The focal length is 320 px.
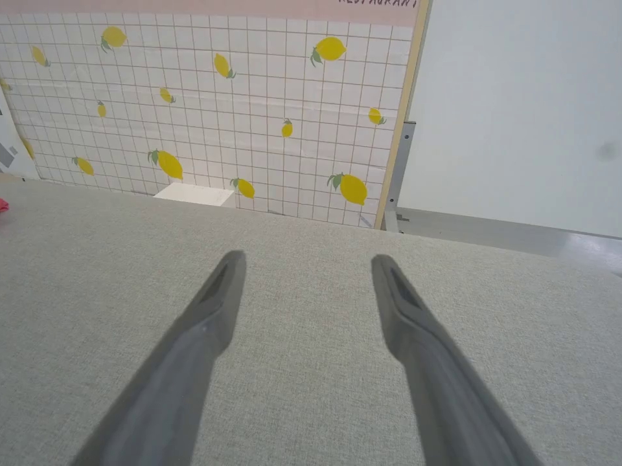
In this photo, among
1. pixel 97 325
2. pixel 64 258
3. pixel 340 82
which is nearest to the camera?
pixel 97 325

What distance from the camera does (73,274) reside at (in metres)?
0.321

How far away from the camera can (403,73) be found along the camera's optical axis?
0.772 m

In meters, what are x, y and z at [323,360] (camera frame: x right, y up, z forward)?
(0.011, -0.105, 0.265)

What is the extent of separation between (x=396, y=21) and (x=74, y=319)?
0.820 meters

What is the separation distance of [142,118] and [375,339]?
97.9 centimetres

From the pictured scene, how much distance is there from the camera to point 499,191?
1.074 metres

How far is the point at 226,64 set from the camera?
0.826 metres

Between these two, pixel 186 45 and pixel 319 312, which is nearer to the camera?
pixel 319 312

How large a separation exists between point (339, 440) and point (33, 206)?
1.682ft

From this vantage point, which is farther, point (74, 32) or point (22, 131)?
point (22, 131)

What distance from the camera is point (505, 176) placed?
1.046 meters

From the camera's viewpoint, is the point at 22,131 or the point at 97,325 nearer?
the point at 97,325

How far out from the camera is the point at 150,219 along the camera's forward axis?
0.431 m

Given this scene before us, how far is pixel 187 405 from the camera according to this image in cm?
6.6

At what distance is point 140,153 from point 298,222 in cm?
80.4

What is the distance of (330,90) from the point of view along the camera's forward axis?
0.819 metres

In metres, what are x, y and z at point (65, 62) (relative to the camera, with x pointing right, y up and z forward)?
(-0.725, 0.507, 0.892)

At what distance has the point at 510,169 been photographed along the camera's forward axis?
3.386 feet

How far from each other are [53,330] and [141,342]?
0.081m

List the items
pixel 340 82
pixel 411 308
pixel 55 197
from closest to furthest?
pixel 411 308 < pixel 55 197 < pixel 340 82

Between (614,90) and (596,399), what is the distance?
1.010 meters

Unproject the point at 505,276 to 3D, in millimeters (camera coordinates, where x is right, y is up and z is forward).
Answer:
(234, -52, 391)
